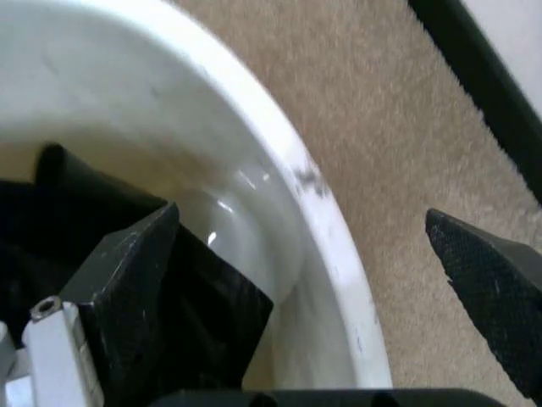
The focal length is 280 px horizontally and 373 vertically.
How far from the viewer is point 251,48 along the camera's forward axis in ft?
1.203

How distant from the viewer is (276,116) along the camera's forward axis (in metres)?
0.091

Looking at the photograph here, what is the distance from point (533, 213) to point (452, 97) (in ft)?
0.505

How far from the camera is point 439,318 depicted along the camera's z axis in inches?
13.86

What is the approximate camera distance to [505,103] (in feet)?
1.073

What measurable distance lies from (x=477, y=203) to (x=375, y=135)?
0.149 m

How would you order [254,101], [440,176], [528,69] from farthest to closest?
[440,176] > [528,69] > [254,101]

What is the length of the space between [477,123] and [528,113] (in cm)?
5.1

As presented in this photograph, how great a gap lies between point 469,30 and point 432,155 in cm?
11.4

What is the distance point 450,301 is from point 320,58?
294 mm

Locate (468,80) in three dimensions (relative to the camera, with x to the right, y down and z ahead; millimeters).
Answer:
(260, -121, 348)

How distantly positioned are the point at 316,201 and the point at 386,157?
0.310 meters

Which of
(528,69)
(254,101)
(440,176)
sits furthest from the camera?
(440,176)

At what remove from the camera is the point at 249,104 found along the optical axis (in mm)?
92

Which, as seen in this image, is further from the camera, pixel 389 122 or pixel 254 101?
pixel 389 122

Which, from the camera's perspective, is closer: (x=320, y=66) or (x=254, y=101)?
(x=254, y=101)

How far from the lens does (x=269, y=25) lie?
1.206 ft

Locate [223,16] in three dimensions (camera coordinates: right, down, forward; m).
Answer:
(-0.059, -0.191, 0.368)

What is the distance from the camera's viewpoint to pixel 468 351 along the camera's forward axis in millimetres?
350

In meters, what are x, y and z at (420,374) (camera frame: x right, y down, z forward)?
(0.198, 0.163, 0.349)

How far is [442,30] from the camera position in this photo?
0.344 m

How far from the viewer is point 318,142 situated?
0.363 metres
